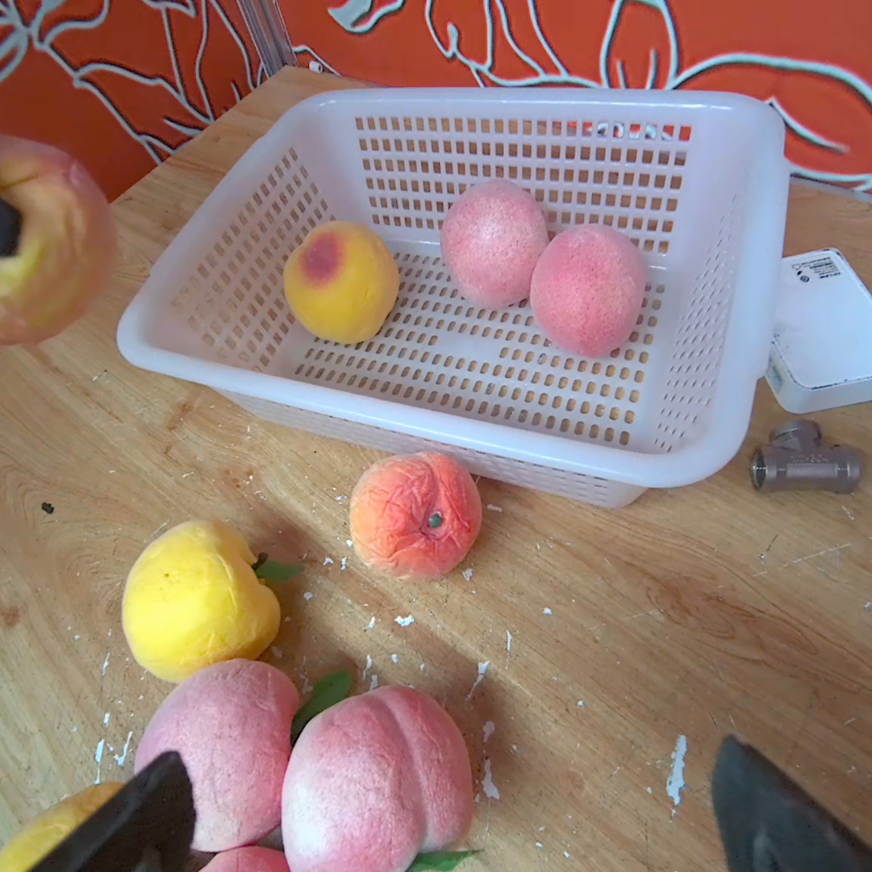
**Question:** If the centre marker had to be moved to sit on the basket at column 660, row 165, should the marker go left or right?
**Answer:** right

**Question:** One statement says the basket at column 660, row 165 is right of the image centre; another says it is left. Which should be rejected, the second or the first?
**Answer:** the second

**Question:** Suppose the left side of the image were blacked out. Would the white box at column 842, row 358 be hidden?
**Answer:** no

**Question:** In normalised coordinates running from -1 at the right edge to +1 at the left edge, is the white box at column 842, row 358's horizontal coordinate negative or positive?
**Answer:** negative

